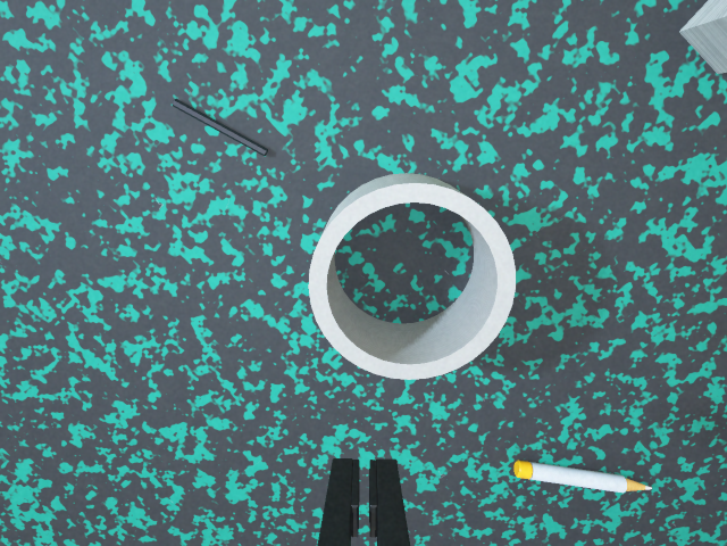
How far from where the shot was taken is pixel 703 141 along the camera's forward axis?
22.9 cm

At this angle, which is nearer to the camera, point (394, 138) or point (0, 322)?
point (394, 138)

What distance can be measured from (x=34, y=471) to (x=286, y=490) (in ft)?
0.534

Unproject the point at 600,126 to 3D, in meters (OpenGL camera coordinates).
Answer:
(0.118, 0.073, -0.228)

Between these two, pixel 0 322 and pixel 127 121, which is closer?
pixel 127 121

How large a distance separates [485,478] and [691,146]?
0.222 meters

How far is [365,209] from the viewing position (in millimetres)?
193

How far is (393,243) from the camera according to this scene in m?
0.247

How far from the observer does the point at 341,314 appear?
224mm

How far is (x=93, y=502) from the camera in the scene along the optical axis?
0.301 m

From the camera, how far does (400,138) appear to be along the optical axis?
9.08 inches

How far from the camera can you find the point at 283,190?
0.785 ft

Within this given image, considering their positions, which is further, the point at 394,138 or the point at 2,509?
the point at 2,509

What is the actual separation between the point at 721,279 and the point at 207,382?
0.297 metres

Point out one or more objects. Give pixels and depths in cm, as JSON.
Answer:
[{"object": "pen", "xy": [576, 477], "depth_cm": 27.9}]

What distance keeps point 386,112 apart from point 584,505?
27.4cm

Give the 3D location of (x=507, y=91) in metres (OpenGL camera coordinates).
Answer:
(0.070, 0.089, -0.223)

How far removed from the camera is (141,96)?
0.226m
